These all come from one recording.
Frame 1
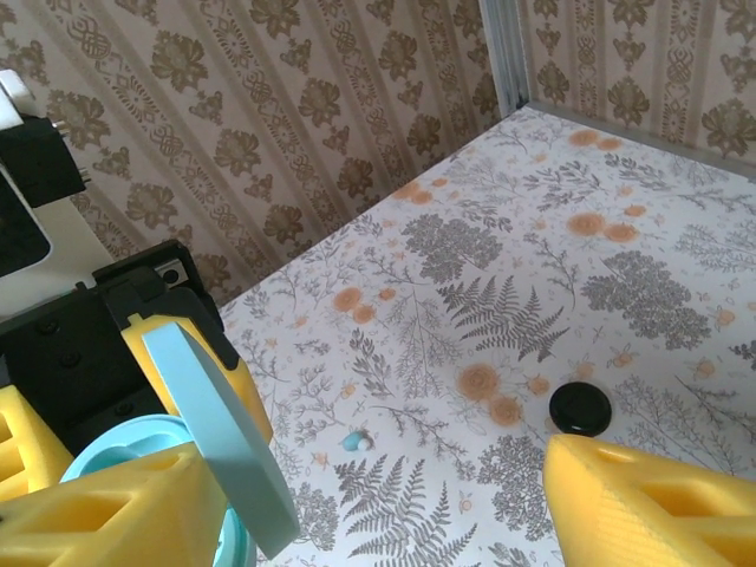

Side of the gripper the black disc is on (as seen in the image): right
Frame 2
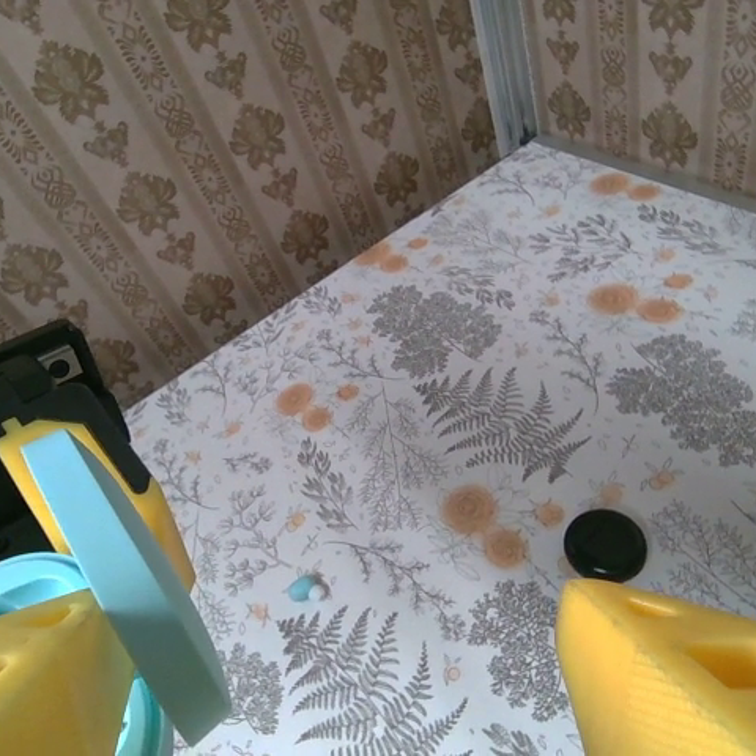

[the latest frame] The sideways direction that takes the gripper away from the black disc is left.
